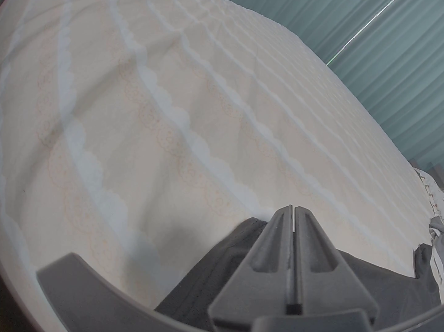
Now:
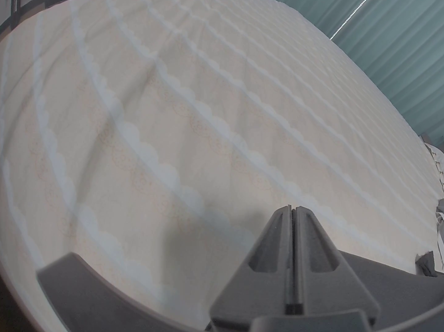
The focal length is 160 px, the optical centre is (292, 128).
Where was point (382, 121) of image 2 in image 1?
[374, 137]
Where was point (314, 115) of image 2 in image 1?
[314, 114]
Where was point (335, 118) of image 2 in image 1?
[332, 122]
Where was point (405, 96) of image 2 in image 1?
[394, 123]
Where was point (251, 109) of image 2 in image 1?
[260, 92]
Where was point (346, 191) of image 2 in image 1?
[345, 182]
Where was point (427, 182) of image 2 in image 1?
[418, 199]
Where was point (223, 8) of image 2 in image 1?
[236, 17]
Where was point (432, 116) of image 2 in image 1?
[420, 143]
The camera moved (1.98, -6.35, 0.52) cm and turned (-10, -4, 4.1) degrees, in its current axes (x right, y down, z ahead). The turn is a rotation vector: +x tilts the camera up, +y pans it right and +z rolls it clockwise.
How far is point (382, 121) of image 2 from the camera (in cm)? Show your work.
Same point in image 1: (374, 137)
Lens distortion: too large to triangulate
Depth ~ 57.3 cm
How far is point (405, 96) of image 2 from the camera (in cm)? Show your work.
Same point in image 1: (394, 123)
Lens distortion: too large to triangulate
Depth ~ 129.0 cm
